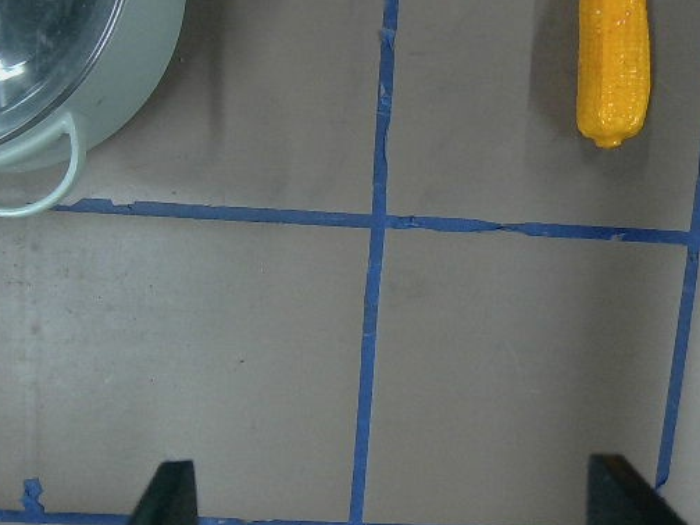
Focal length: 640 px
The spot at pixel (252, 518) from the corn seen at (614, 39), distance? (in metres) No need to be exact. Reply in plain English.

Around 0.42 meters, point to point.

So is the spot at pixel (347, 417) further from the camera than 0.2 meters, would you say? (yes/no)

Yes

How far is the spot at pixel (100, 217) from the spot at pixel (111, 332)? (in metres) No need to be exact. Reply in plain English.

The distance is about 0.08 meters.

